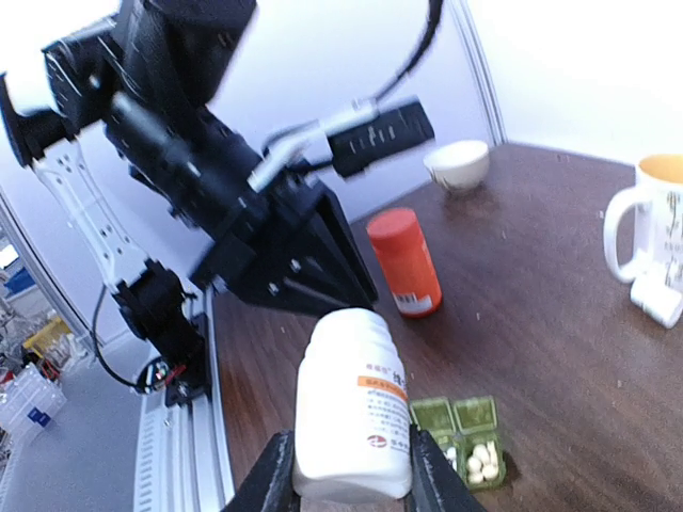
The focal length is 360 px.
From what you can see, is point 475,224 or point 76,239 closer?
point 475,224

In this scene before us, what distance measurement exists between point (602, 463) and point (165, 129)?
1.140 ft

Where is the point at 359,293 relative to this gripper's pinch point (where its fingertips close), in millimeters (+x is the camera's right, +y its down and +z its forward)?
(6, -31, 120)

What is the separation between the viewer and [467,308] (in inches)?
14.43

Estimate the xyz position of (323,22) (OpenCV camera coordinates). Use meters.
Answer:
(-0.043, -0.430, 0.582)

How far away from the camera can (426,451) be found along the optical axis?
3.02 inches

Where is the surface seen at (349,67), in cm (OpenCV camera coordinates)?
(0.5, -35.4, 63.0)

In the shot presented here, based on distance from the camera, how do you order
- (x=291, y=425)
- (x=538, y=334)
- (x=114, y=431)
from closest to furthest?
(x=538, y=334) → (x=291, y=425) → (x=114, y=431)

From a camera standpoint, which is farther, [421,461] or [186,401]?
[186,401]

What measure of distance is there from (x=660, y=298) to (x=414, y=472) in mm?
301

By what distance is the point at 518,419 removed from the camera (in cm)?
23.9

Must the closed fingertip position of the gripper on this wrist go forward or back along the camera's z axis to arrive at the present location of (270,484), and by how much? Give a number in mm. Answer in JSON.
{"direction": "back", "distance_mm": 27}

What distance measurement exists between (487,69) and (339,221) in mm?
703

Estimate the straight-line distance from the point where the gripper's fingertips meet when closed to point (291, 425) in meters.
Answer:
0.257

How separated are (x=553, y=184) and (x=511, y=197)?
0.079 metres

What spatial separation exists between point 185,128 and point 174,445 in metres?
0.342

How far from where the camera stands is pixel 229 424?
0.345 meters

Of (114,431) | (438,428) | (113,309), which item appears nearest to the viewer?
(438,428)

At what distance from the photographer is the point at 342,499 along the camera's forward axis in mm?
73

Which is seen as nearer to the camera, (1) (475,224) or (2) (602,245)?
(2) (602,245)

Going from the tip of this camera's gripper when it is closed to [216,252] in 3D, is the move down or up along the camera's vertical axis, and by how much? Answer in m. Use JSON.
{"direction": "up", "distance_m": 0.055}

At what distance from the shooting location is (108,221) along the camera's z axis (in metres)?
0.377

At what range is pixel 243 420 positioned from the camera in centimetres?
34.3

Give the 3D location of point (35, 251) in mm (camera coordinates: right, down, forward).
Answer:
(-593, -4, 514)

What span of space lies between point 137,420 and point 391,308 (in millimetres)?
365

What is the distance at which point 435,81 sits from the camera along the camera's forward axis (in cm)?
70.3

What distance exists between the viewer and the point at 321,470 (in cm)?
7.1
